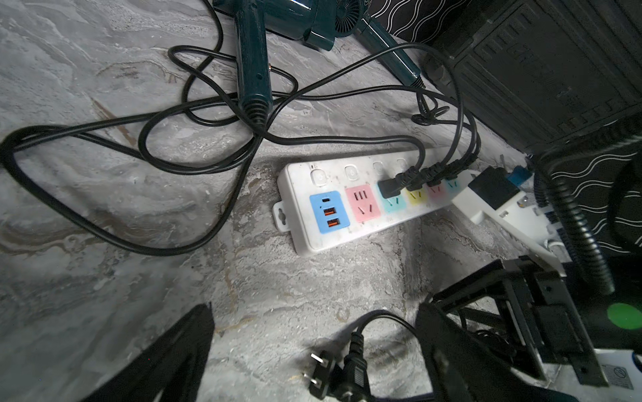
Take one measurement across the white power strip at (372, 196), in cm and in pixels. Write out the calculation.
Physical size ≈ 7.6 cm
Opposite edges: (358, 156), (384, 228)
Size in pixels = sqrt((384 - 358)^2 + (228 - 156)^2) = 77 px
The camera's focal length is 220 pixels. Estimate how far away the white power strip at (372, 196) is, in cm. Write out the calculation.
Distance = focal length * physical size / size in pixels = 220 * 7.6 / 77 = 21.7 cm
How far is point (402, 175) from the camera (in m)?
0.23
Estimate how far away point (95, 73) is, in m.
0.19
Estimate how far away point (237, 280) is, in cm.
17.7
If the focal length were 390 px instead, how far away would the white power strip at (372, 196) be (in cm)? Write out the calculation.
Distance = focal length * physical size / size in pixels = 390 * 7.6 / 77 = 38.5 cm
